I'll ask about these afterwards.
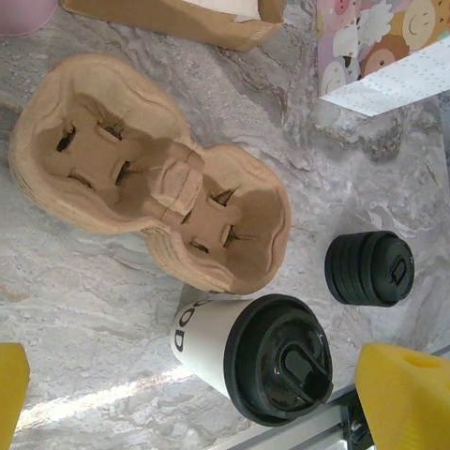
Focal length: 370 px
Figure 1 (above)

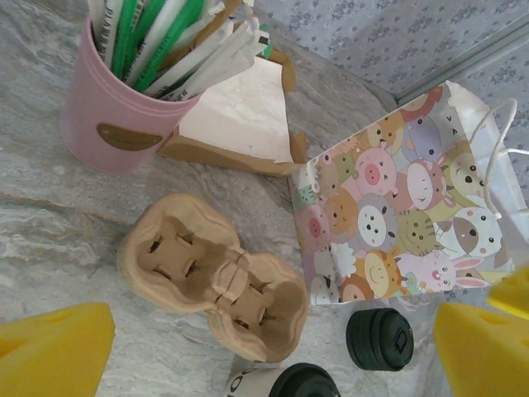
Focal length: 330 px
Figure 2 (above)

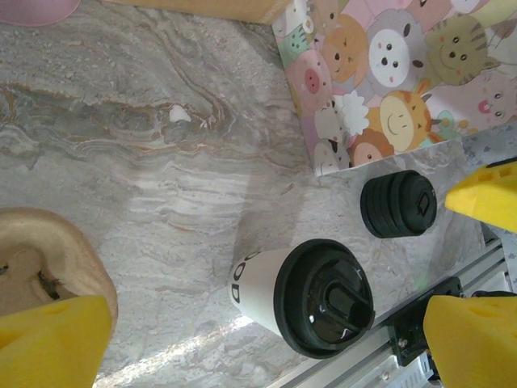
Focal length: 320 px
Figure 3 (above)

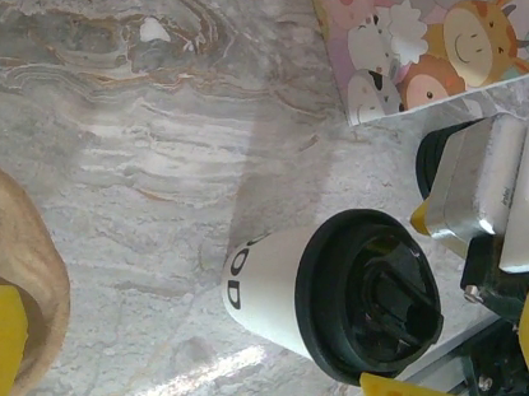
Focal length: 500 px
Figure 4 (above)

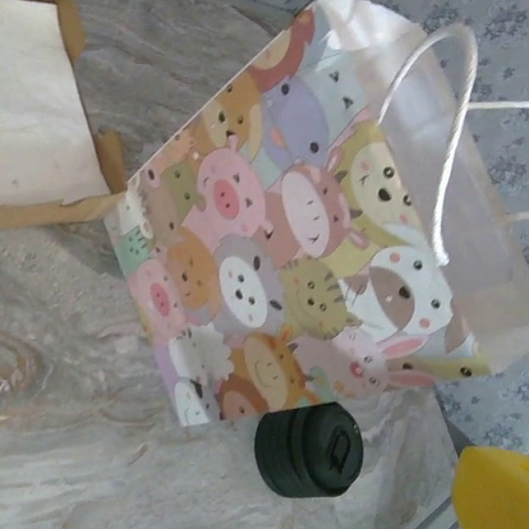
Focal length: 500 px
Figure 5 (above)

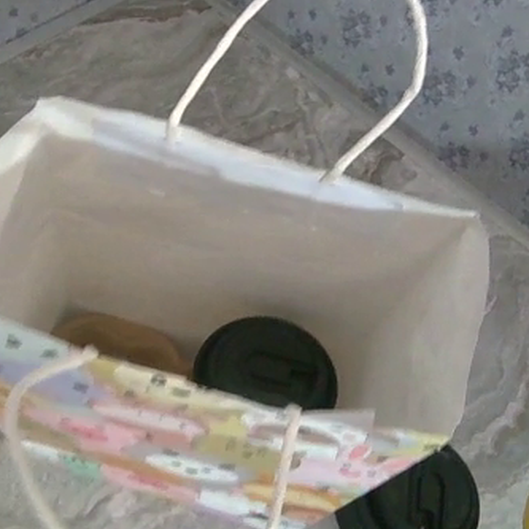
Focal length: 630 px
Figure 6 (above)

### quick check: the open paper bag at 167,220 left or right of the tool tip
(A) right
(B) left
(B)

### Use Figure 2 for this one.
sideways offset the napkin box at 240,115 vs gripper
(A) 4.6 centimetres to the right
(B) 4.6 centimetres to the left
(B)

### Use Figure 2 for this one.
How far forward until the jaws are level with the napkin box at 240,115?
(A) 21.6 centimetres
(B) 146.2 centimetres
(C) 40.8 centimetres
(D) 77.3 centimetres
(C)

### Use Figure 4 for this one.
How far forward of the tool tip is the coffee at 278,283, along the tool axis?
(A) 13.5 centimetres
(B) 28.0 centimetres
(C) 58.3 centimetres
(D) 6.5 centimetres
(A)

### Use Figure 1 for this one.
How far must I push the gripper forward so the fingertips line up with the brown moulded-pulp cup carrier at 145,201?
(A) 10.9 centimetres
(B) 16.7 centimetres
(B)

